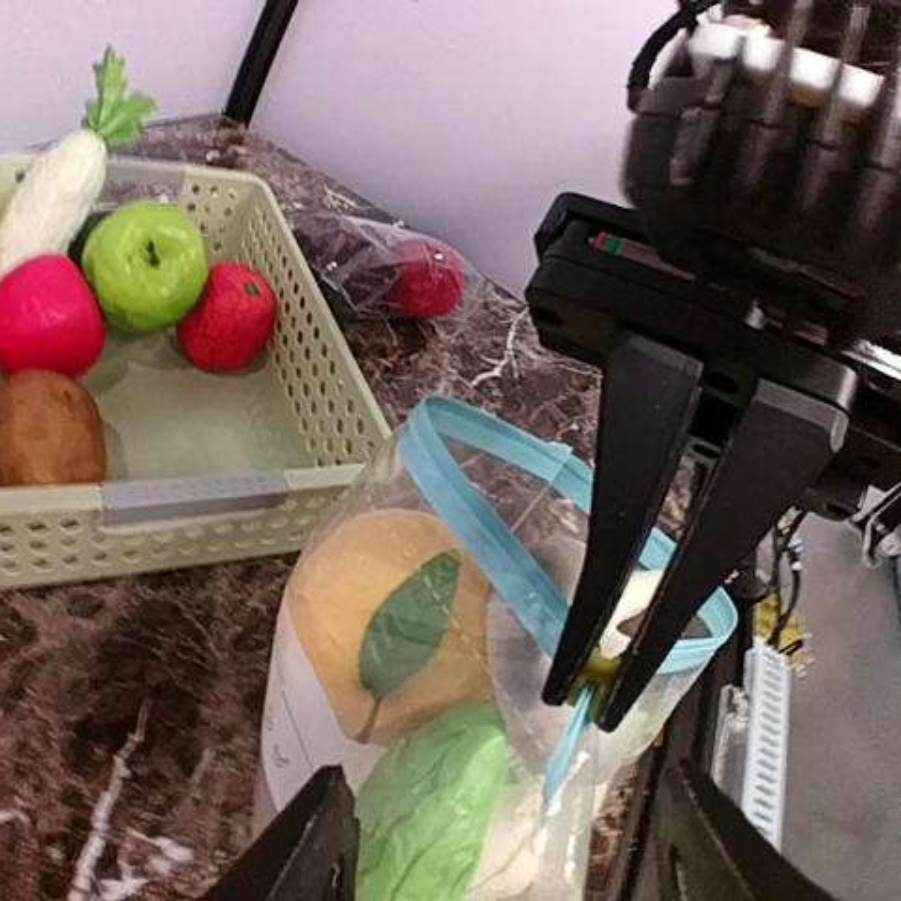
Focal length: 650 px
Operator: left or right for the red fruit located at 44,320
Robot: Left
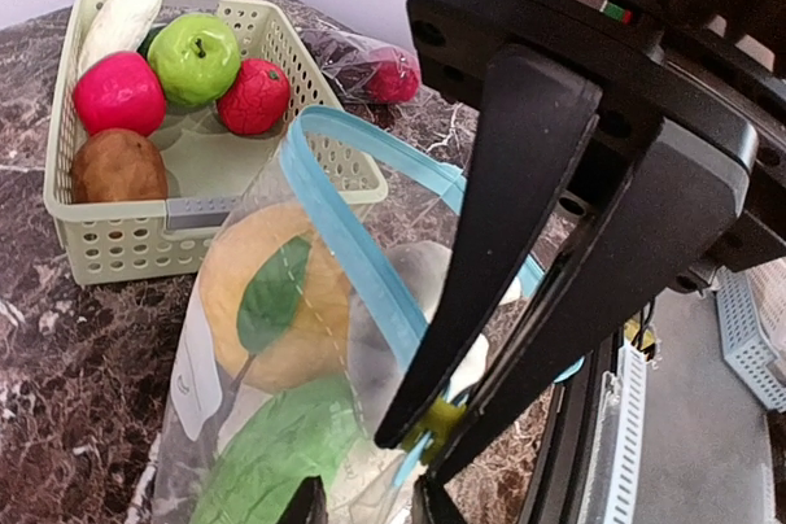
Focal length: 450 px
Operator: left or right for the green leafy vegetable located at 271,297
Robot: Left
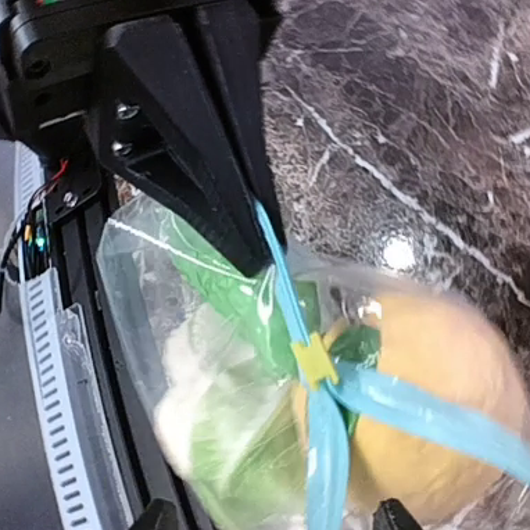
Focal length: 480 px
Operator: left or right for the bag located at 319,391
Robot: Right
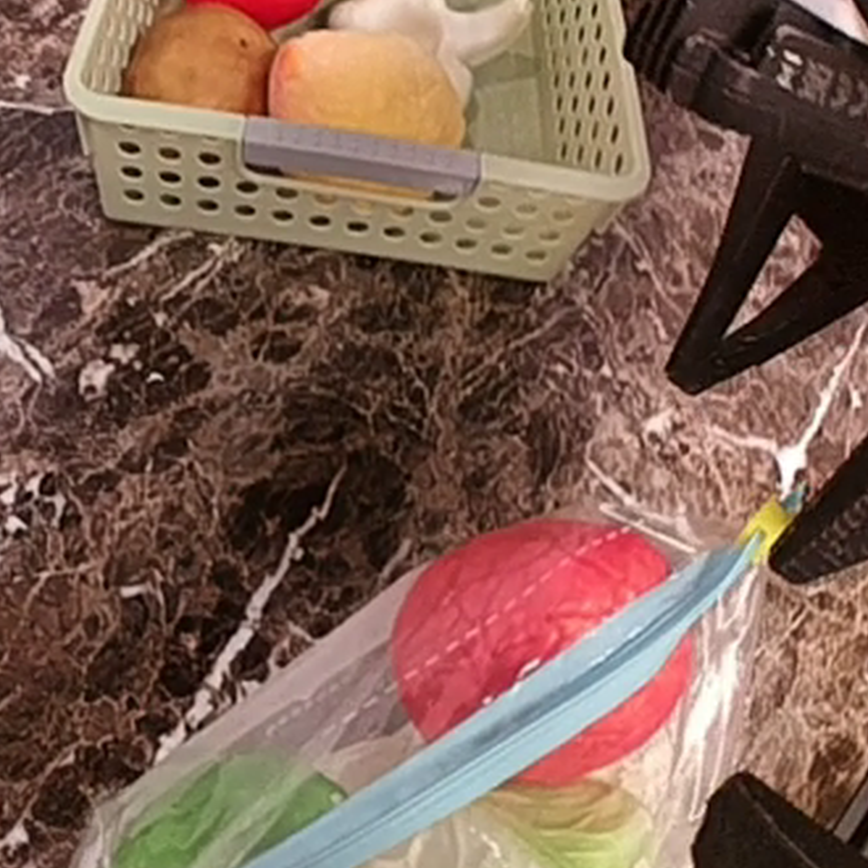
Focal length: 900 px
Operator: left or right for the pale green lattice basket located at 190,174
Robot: Left
